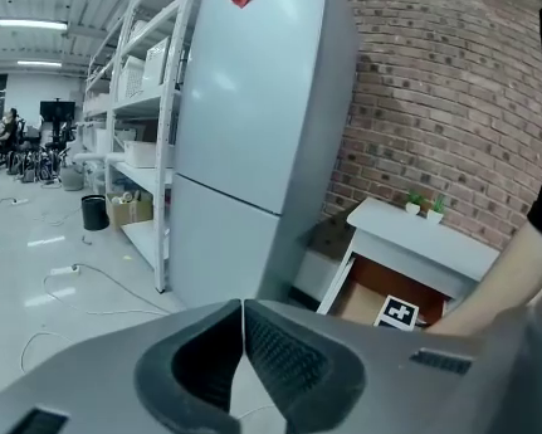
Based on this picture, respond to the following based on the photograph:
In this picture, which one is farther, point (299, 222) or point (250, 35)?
point (299, 222)

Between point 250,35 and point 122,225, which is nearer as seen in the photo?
point 250,35

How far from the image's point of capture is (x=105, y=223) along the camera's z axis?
121.6 cm

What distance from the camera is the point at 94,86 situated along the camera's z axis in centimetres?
133.6

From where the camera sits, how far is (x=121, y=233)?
123.8 centimetres

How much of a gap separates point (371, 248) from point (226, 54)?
67.8 cm

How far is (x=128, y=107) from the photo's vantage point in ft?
2.804

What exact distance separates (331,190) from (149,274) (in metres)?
1.176

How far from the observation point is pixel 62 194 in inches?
56.80

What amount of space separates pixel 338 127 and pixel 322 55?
378 mm

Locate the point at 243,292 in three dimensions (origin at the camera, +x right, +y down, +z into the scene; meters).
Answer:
(-0.089, 0.257, 0.613)

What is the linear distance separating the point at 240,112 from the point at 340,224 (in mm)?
770

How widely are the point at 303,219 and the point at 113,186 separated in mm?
1579

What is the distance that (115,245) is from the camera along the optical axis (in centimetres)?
109.0

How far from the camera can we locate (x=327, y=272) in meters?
1.066

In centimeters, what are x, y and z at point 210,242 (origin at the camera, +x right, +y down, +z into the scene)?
(-21.4, 9.2, 64.8)

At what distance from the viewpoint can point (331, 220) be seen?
103.1 cm

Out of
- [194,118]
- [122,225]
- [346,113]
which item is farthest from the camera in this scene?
[122,225]

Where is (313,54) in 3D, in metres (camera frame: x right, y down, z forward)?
(0.113, -0.373, 0.359)

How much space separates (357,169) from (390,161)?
160mm

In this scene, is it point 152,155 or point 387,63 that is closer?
point 387,63

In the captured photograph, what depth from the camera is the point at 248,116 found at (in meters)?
0.474

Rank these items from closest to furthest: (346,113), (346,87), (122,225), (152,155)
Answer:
(346,87) < (346,113) < (152,155) < (122,225)
